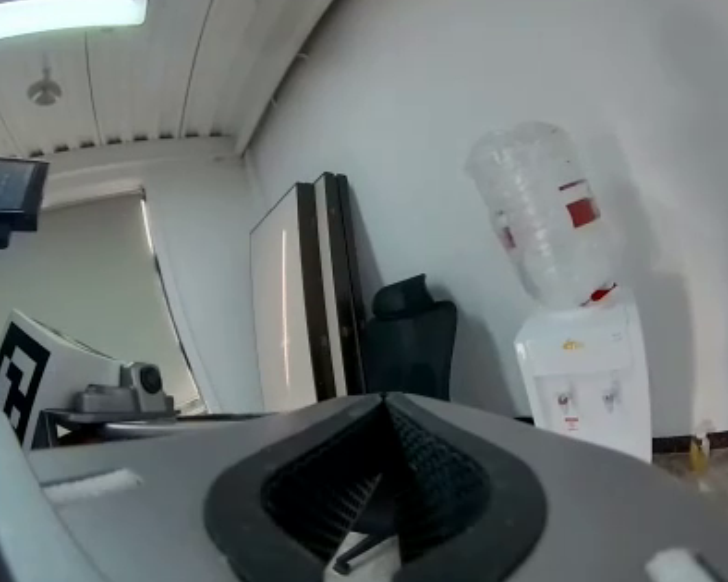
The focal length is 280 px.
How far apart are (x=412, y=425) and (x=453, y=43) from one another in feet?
4.390

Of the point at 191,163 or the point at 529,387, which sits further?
the point at 191,163

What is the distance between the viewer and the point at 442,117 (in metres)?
1.001

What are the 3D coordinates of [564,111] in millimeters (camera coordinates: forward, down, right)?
(662, -574, 642)

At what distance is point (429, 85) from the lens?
0.997 m

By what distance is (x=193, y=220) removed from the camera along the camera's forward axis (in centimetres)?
212.5

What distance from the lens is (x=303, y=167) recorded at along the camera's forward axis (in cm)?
177.2

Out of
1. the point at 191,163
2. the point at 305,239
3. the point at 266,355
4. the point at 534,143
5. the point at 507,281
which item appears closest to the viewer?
the point at 534,143

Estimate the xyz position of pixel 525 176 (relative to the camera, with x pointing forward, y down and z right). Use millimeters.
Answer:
(519, -247, 351)

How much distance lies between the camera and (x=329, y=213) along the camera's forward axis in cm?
143.6

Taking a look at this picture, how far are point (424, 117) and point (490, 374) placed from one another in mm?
1175

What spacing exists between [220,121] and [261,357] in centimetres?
196.1

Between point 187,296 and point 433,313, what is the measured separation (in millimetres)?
1905

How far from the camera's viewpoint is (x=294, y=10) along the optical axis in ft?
3.839

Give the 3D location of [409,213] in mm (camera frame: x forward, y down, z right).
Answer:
(1261, -363, 210)

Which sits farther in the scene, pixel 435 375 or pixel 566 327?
pixel 435 375

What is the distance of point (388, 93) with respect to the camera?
1157 millimetres

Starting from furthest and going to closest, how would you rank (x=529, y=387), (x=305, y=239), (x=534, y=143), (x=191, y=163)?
(x=191, y=163), (x=305, y=239), (x=529, y=387), (x=534, y=143)

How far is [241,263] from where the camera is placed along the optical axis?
7.530ft

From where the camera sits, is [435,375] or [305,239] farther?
[305,239]

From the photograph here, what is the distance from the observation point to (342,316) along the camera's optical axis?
1.371 metres

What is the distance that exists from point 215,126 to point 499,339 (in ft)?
8.777

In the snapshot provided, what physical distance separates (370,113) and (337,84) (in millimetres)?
367
